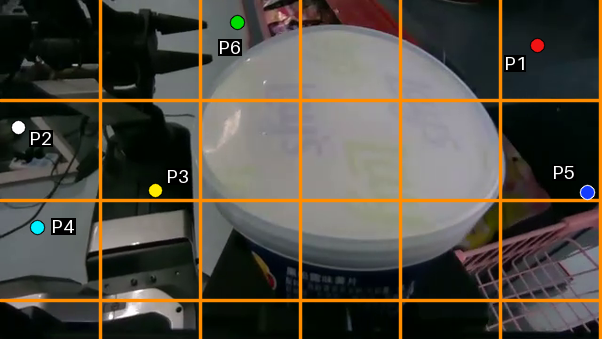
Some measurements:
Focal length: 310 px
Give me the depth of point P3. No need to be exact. 478 mm
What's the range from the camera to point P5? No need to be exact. 399 mm
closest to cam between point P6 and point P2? point P2
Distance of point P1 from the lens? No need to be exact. 236 mm
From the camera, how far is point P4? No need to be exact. 1085 mm
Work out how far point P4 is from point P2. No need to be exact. 538 mm
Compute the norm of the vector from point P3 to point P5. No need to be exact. 604 mm
